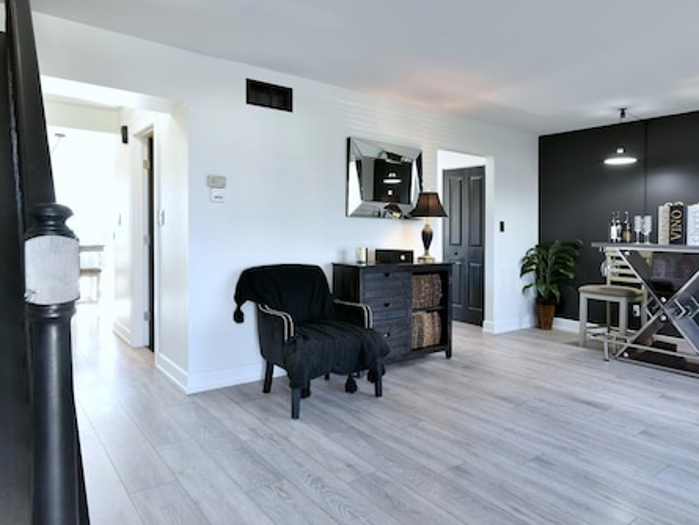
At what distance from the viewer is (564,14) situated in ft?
9.09

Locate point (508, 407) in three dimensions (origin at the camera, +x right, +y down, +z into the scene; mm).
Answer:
(1097, 1000, 3304)

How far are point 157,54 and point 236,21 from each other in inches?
29.9

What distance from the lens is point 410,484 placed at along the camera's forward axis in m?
2.30

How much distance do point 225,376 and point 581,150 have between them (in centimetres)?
492

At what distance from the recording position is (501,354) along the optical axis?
4774mm

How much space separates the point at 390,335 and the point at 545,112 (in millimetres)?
2931

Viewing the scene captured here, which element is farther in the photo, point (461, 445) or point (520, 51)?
point (520, 51)

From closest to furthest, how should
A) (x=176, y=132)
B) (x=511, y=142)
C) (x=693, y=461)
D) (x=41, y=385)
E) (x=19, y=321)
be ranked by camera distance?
(x=41, y=385), (x=19, y=321), (x=693, y=461), (x=176, y=132), (x=511, y=142)

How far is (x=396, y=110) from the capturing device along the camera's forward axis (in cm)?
472

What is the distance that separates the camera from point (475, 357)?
4.66 metres

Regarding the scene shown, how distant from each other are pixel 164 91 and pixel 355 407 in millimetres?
2605

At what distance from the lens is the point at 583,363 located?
4421 millimetres

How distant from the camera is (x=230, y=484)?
2310 millimetres

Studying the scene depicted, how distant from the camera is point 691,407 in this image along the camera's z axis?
11.0 ft

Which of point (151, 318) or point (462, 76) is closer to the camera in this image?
point (462, 76)

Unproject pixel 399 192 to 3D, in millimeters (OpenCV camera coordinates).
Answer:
(504, -700, 4719)

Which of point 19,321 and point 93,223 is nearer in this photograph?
point 19,321

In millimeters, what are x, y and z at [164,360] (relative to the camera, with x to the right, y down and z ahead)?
(-1547, 817, 4035)

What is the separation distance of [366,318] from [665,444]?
2.01 m

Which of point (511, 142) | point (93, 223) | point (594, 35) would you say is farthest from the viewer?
point (93, 223)

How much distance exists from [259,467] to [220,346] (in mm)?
1411

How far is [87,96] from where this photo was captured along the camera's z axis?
10.8 ft
